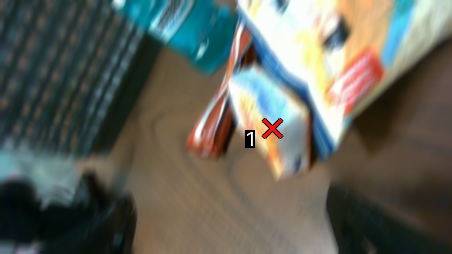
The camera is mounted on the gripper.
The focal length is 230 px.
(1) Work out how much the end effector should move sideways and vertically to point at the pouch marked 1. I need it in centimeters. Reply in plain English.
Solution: For a straight-on approach to the pouch marked 1, shift the end effector 2.6 cm right and 1.8 cm up.
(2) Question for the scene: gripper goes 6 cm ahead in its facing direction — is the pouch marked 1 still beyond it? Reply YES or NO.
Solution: NO.
